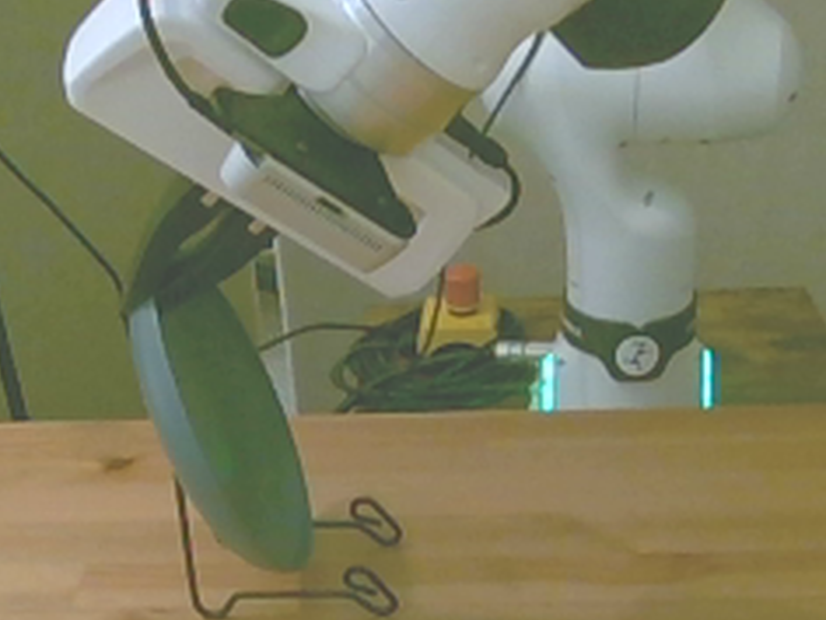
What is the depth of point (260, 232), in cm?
65.7
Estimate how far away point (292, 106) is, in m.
0.596
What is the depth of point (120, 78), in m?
0.577
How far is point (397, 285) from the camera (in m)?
0.681
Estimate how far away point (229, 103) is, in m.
0.593
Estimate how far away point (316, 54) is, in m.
0.555
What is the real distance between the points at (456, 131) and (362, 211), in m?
0.057
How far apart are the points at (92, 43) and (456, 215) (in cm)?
18.0
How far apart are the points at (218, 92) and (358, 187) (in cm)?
7.9
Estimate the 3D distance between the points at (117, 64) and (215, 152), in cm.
5.9
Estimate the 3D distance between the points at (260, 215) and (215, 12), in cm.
12.1
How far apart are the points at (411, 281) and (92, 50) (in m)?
0.188
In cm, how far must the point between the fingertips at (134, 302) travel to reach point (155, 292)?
2.4
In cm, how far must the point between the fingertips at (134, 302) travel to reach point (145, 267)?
3.4
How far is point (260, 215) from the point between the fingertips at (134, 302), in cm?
9.4
